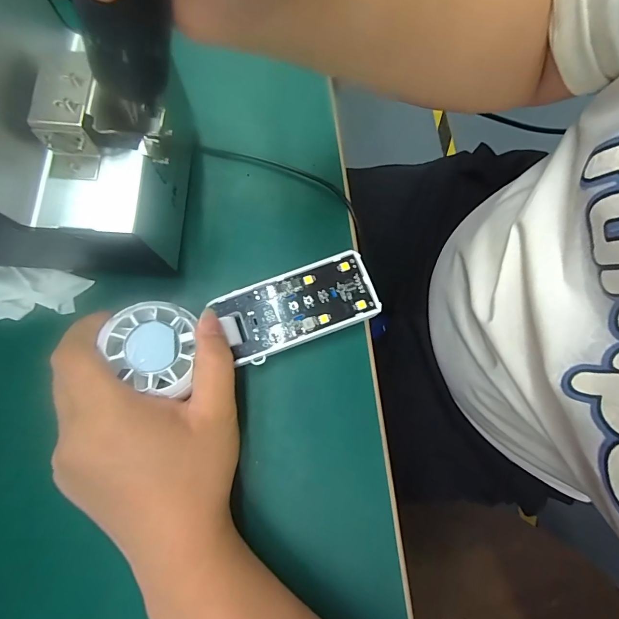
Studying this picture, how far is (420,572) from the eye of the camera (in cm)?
56.3

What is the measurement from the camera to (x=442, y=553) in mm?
601

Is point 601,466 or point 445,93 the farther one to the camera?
point 445,93

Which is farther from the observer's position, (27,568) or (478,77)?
(27,568)

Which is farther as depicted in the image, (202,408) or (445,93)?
(445,93)

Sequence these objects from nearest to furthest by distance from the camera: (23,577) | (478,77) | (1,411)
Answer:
1. (478,77)
2. (23,577)
3. (1,411)

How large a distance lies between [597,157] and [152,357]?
0.923 feet

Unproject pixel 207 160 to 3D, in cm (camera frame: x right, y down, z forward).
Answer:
(-7.7, -11.1, 27.7)

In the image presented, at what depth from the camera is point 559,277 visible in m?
0.268

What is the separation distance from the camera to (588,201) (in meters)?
0.233

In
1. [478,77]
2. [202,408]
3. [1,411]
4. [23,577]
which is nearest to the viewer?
[202,408]

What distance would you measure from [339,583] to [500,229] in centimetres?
29.0

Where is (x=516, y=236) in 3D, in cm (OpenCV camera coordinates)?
(16.0, -5.7, 29.8)

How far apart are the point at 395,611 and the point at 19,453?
72.6 cm

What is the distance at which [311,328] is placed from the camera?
23.9 centimetres

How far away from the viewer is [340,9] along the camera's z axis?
0.150 meters

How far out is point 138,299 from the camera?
277 millimetres

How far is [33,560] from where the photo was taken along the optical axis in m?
0.576

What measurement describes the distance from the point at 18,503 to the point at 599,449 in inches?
32.08

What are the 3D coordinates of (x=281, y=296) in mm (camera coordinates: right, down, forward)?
(-18, -9, 244)

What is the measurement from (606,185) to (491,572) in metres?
0.578

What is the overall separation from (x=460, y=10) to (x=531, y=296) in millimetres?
190

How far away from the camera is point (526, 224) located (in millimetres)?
291
